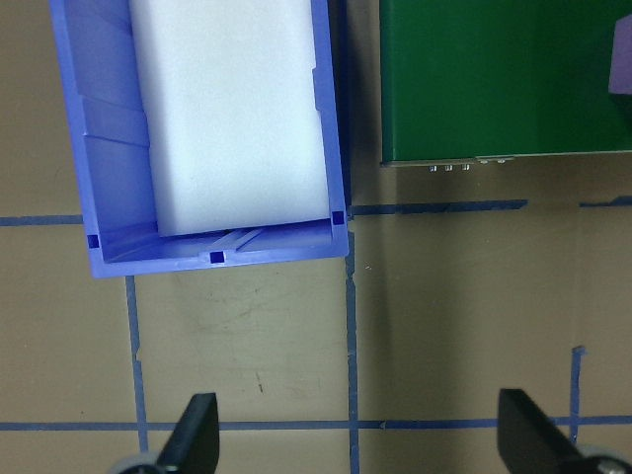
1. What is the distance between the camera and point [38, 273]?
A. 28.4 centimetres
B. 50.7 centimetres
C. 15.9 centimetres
B
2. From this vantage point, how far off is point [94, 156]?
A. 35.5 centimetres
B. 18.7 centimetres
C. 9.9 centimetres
A
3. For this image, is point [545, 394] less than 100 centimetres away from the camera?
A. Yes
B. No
A
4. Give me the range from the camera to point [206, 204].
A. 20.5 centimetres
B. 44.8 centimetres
B
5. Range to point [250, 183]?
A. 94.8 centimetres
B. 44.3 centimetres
B
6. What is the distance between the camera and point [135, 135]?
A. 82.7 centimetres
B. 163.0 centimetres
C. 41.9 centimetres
C
